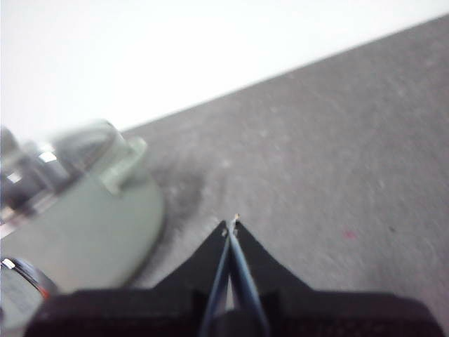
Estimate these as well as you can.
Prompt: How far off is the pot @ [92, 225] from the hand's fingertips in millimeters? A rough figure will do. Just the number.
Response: 221

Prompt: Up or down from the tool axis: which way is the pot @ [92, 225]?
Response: down

